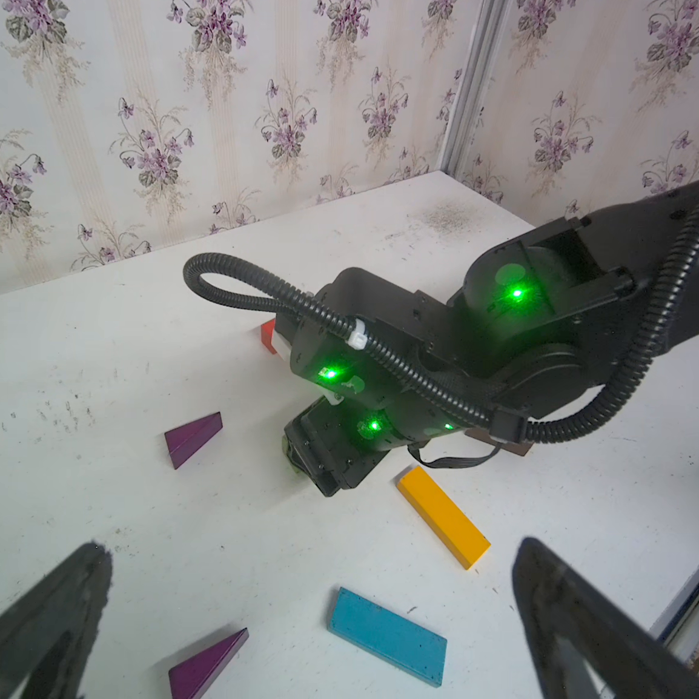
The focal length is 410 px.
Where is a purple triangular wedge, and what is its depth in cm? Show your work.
Position in the image: (186, 437)
Edge pixels: (168, 451), (219, 431)
Size in the image = √((219 - 168)² + (451 - 431)²) = 55 px
Real size ≈ 5.6 cm
Depth = focal length · real size / size in the image = 410 · 5.6 / 55 = 41.7 cm
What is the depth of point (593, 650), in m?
0.07
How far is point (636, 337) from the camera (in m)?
0.17
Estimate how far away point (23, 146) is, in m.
0.52
